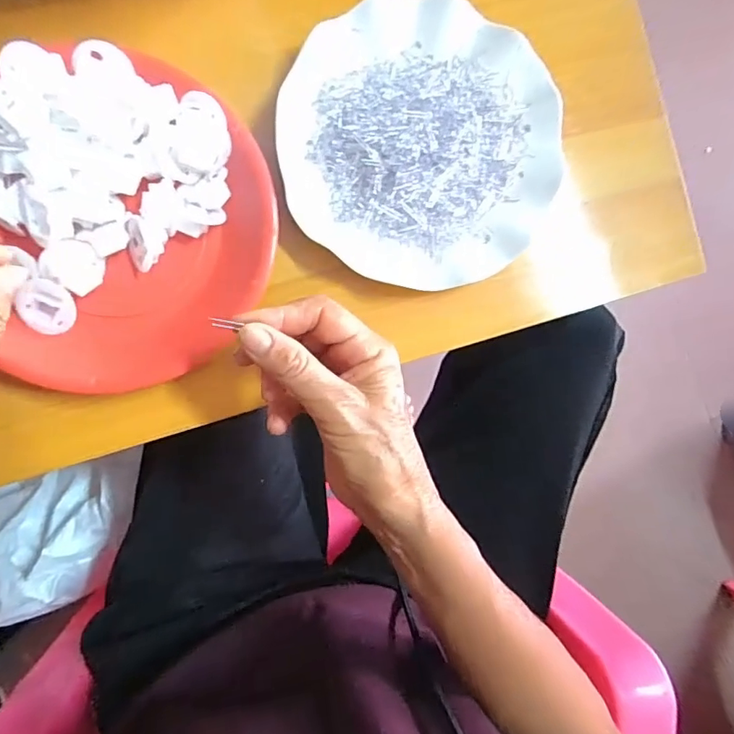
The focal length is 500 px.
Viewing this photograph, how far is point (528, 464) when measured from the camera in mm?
481

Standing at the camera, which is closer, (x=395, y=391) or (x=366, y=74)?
(x=395, y=391)

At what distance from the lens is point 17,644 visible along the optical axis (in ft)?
1.97

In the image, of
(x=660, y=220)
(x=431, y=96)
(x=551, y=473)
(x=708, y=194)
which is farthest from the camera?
(x=708, y=194)

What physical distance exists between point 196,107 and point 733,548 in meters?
1.19

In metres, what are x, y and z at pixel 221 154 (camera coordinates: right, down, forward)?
(-0.088, -0.129, 0.298)

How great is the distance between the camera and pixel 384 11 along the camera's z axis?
31.1cm

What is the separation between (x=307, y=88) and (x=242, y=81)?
4.42 inches

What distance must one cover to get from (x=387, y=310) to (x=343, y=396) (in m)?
0.10

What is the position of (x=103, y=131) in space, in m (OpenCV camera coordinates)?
(-0.150, -0.135, 0.281)

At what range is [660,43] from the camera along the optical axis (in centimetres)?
135.3

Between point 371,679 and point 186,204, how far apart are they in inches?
11.63

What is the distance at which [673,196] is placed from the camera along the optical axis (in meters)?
0.36

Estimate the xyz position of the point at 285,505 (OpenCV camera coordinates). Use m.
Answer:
(-0.071, 0.122, 0.441)

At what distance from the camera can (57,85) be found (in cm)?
27.1

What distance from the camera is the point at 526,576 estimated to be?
0.47 m

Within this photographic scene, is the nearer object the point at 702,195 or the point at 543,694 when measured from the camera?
the point at 543,694

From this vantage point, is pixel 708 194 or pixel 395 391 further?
pixel 708 194

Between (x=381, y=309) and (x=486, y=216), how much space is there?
94 mm

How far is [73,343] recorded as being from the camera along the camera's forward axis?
0.29 metres

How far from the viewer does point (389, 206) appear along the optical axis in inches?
12.37

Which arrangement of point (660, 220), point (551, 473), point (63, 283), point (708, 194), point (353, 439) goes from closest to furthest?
point (353, 439) < point (63, 283) < point (660, 220) < point (551, 473) < point (708, 194)

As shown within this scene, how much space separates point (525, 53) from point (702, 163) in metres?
1.34
